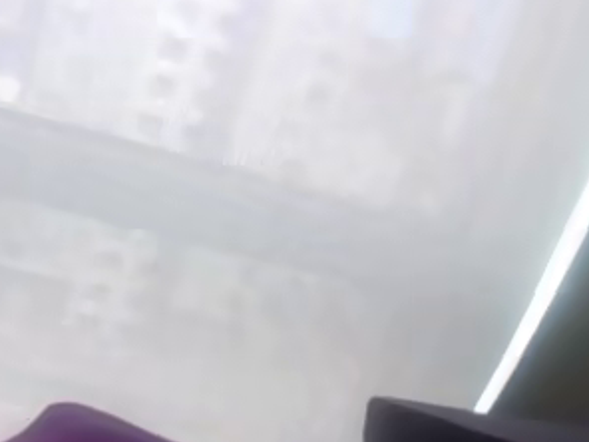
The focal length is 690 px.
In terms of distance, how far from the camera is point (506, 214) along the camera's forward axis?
632 mm

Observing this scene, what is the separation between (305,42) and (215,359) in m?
0.29

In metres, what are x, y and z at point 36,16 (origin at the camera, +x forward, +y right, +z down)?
(0.474, -0.189, -0.157)

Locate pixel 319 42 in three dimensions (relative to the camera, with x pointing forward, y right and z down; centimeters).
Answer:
(53.1, 2.3, -14.0)

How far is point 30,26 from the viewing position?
47.6 cm

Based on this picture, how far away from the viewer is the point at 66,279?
0.56 meters

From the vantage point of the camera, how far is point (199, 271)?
58.2 cm

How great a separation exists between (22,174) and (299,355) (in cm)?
30.0

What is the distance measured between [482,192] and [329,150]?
0.16m

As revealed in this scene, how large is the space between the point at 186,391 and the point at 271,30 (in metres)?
0.33

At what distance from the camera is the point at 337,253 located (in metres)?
0.60

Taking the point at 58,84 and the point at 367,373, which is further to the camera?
the point at 367,373

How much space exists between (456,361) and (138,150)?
0.39 m

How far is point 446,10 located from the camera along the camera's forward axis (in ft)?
1.79

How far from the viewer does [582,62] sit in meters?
0.59

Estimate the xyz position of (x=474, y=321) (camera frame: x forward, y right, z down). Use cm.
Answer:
(67.0, 18.4, 9.9)

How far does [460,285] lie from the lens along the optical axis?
0.65 meters

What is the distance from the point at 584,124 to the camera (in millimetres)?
617

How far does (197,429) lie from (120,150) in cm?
28.6
